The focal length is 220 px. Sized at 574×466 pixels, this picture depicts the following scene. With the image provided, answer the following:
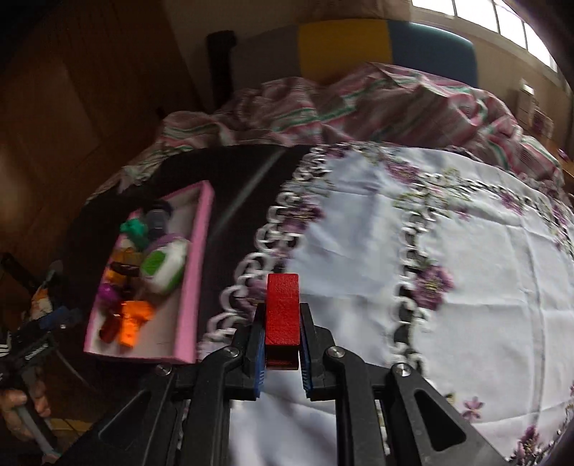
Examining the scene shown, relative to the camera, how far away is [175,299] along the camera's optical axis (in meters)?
0.252

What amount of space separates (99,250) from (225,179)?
1.173 feet

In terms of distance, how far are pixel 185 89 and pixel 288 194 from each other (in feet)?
4.686

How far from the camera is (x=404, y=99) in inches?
15.92

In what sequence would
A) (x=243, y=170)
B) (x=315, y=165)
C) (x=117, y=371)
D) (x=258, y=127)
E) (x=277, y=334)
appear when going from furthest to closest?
1. (x=258, y=127)
2. (x=243, y=170)
3. (x=315, y=165)
4. (x=117, y=371)
5. (x=277, y=334)

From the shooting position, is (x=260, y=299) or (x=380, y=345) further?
(x=260, y=299)

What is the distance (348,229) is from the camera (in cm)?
27.1

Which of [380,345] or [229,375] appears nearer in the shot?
[229,375]

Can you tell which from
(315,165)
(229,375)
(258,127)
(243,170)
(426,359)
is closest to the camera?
(229,375)

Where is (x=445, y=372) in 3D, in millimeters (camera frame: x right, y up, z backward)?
(156, -117, -143)

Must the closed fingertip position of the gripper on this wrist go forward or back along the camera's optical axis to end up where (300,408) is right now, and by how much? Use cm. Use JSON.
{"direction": "forward", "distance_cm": 2.5}

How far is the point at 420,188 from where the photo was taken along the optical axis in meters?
0.291

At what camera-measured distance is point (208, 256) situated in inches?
11.33

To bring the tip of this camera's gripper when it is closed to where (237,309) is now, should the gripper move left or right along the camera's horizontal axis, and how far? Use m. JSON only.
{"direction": "left", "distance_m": 0.049}

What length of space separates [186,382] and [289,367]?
52 millimetres

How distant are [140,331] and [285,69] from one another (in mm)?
1029

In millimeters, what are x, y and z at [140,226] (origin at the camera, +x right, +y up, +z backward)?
(-231, 39, -306)

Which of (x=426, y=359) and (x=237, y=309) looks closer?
(x=426, y=359)

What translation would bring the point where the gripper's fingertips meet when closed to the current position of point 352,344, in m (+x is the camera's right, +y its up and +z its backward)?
(0.064, -0.052, -0.057)

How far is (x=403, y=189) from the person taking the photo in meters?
0.294

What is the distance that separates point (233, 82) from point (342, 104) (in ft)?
2.173

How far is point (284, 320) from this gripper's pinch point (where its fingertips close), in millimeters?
32

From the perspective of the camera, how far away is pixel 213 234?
315mm

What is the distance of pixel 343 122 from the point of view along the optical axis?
1.776 ft

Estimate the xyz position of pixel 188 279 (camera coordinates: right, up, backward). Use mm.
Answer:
(-105, -32, -232)

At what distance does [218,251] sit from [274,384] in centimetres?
18.7

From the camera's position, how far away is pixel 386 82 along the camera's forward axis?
458mm
